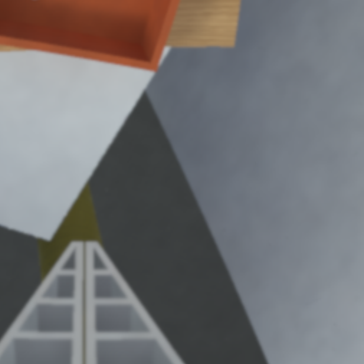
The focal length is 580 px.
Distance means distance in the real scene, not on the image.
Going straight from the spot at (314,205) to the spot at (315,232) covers 3.0 cm.
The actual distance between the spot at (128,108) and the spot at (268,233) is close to 26.0 cm.
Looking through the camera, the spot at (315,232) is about 57.4 cm away.
